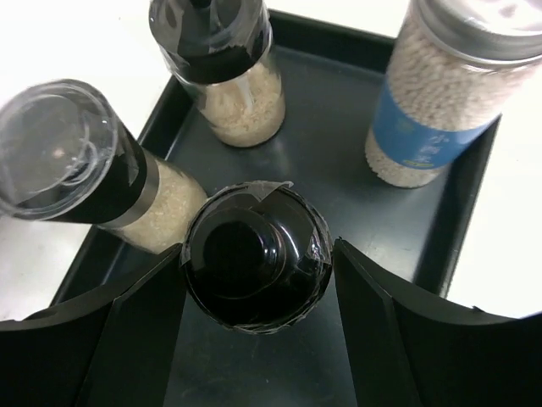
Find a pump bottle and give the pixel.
No pump bottle visible.
From this vantage point, how far off is the surface at [517, 72]?
Roughly 11.6 centimeters.
Say the depth of the surface at [157, 152].
Roughly 26.6 centimeters.
Where in the image do you see a blue-label bottle, and how far from the camera (in centimetres)?
[440, 94], 13.6 centimeters
